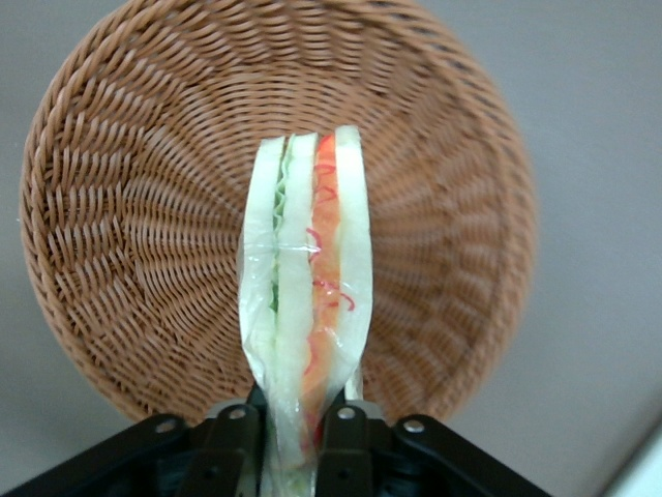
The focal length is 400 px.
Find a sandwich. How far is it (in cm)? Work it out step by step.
Position in the image: (306, 311)
Endpoints: (239, 311), (371, 311)
Apparent size = 371 - 239 = 132 px
Actual size ≈ 4.6 cm
Depth = focal length · actual size / apparent size = 400 · 4.6 / 132 = 13.9 cm
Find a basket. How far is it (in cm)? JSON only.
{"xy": [124, 206], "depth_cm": 27.0}
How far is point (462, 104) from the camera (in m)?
0.202
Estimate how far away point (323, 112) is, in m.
0.248
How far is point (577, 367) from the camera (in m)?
0.291
